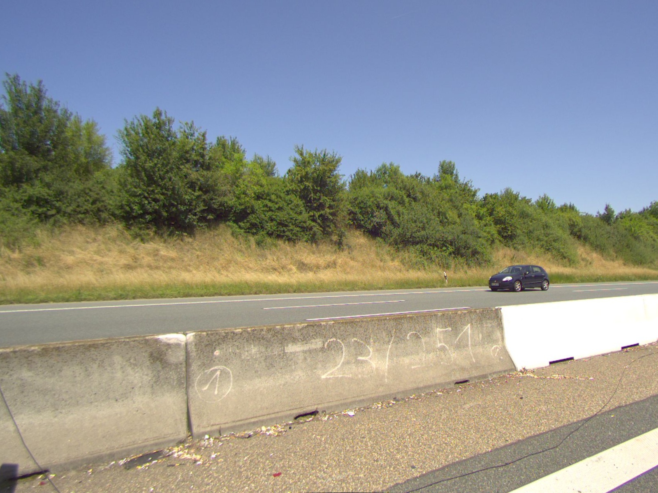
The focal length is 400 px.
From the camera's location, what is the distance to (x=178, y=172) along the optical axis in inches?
1034

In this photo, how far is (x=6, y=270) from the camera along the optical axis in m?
19.4

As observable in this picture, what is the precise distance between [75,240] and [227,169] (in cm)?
1060

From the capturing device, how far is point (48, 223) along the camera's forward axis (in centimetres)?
2347

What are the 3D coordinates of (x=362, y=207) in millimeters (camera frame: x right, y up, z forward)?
(2816, 3192, 34259)

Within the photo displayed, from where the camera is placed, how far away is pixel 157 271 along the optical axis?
2244cm

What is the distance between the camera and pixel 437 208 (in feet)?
118

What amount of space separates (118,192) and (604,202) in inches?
2307

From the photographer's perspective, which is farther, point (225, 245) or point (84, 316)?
point (225, 245)

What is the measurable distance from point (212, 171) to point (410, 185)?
1725cm

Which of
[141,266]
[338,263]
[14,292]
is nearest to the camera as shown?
[14,292]

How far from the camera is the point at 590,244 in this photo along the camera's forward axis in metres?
47.7

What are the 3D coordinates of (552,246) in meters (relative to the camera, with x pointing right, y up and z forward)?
(24.08, 0.02, 42.53)

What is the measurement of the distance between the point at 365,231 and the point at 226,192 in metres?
12.0

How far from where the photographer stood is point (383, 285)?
24.5 metres

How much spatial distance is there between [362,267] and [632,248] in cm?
4039

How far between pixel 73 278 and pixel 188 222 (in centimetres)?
978

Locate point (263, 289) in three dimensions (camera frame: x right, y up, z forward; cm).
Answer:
(-335, -214, 2115)

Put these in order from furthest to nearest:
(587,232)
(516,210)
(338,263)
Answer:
1. (587,232)
2. (516,210)
3. (338,263)

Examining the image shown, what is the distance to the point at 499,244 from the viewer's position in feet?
133

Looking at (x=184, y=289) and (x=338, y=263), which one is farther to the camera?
(x=338, y=263)

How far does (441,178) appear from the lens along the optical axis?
4784cm

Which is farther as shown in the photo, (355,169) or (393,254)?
(355,169)
